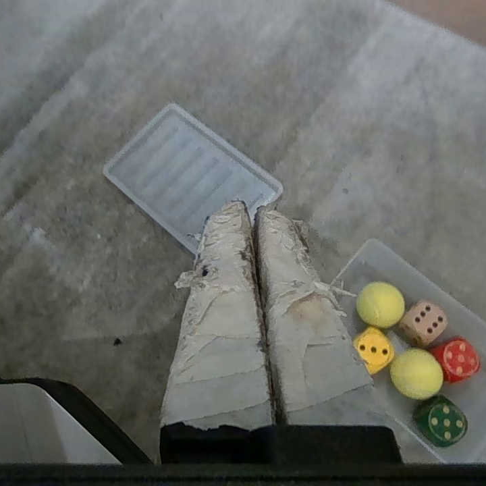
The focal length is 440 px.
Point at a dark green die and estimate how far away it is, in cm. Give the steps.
Pixel: (440, 420)
Opposite edges: (425, 436), (456, 405)
Span in pixels = sqrt((456 - 425)^2 + (436 - 405)^2) = 44 px
Physical span ≈ 5.6 cm
Distance from the camera = focal length * physical span / span in pixels = 440 * 5.6 / 44 = 56.0 cm
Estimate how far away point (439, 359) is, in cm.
57.8
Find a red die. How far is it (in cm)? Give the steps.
Pixel: (457, 359)
Opposite edges: (447, 341), (467, 378)
Span in pixels = sqrt((467 - 447)^2 + (378 - 341)^2) = 42 px
Physical span ≈ 5.2 cm
Distance from the camera = focal length * physical span / span in pixels = 440 * 5.2 / 42 = 54.5 cm
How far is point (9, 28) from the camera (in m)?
0.89
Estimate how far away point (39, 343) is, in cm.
68.8
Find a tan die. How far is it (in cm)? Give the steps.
Pixel: (422, 322)
Opposite edges: (410, 338), (438, 306)
Span in pixels = sqrt((438 - 410)^2 + (338 - 306)^2) = 43 px
Physical span ≈ 5.8 cm
Distance from the camera = focal length * physical span / span in pixels = 440 * 5.8 / 43 = 59.3 cm
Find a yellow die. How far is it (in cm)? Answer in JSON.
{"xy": [374, 350], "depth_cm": 58.4}
